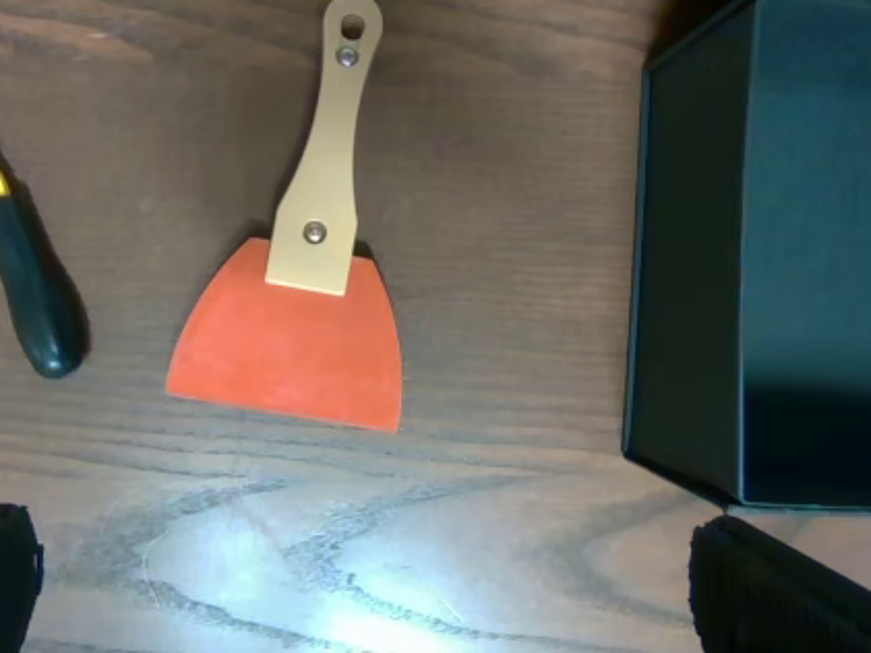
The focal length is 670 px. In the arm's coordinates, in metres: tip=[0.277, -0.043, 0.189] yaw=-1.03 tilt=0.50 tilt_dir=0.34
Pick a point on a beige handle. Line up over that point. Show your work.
Beige handle: pixel (315, 226)
Where the gripper would land: (319, 404)
Offset right in the image ≈ -0.003 m
Offset up in the image ≈ 0.074 m
Image right, in the arm's axes = (cos(yaw), sin(yaw)) = (cos(-1.03), sin(-1.03)) = (0.515, -0.857)
Image up, in the arm's axes = (-sin(yaw), cos(yaw)) = (0.857, 0.515)
Move = offset right · image right + offset up · image up = -0.003 · (0.515, -0.857) + 0.074 · (0.857, 0.515) = (0.062, 0.041) m
New position = tip + move = (0.277, -0.043) + (0.062, 0.041) = (0.339, -0.002) m
Distance to move = √(0.062² + 0.041²) = 0.074 m
Lined up to begin with (within 0.02 m)? 0.074 ≥ 0.02, so no
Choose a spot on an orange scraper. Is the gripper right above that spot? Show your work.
Orange scraper: pixel (288, 350)
Where the gripper would land: (319, 404)
Offset right in the image ≈ -0.013 m
Offset up in the image ≈ 0.023 m
Image right, in the arm's axes = (cos(yaw), sin(yaw)) = (cos(-1.03), sin(-1.03)) = (0.515, -0.857)
Image up, in the arm's axes = (-sin(yaw), cos(yaw)) = (0.857, 0.515)
Move = offset right · image right + offset up · image up = -0.013 · (0.515, -0.857) + 0.023 · (0.857, 0.515) = (0.013, 0.023) m
New position = tip + move = (0.277, -0.043) + (0.013, 0.023) = (0.290, -0.020) m
Distance to move = √(0.013² + 0.023²) = 0.026 m
Lined up (within 0.02 m)? 0.026 ≥ 0.02, so no
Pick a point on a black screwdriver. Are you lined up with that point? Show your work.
Black screwdriver: pixel (48, 321)
Where the gripper would land: (319, 404)
Offset right in the image ≈ -0.108 m
Offset up in the image ≈ 0.033 m
Image right, in the arm's axes = (cos(yaw), sin(yaw)) = (cos(-1.03), sin(-1.03)) = (0.515, -0.857)
Image up, in the arm's axes = (-sin(yaw), cos(yaw)) = (0.857, 0.515)
Move = offset right · image right + offset up · image up = -0.108 · (0.515, -0.857) + 0.033 · (0.857, 0.515) = (-0.027, 0.110) m
New position = tip + move = (0.277, -0.043) + (-0.027, 0.110) = (0.250, 0.067) m
Distance to move = √((-0.027)² + 0.110²) = 0.113 m
Lined up (within 0.02 m)? 0.113 ≥ 0.02, so no
